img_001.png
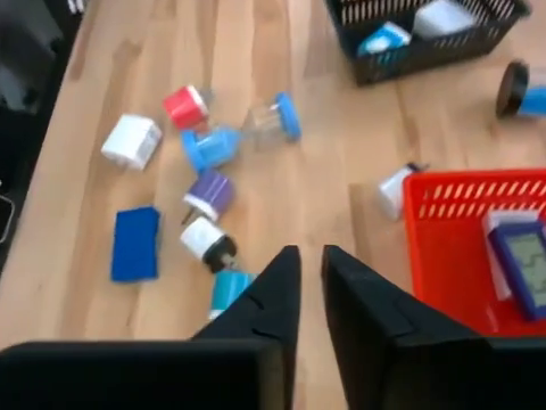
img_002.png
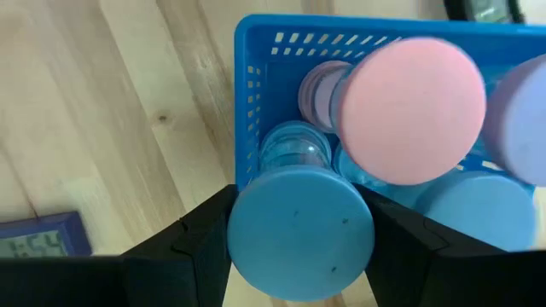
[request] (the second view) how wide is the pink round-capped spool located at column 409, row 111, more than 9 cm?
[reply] no
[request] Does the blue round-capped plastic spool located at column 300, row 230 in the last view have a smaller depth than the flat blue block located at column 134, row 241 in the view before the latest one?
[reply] yes
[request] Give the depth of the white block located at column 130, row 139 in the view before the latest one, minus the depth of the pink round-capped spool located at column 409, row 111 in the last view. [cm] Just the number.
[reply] 26.4
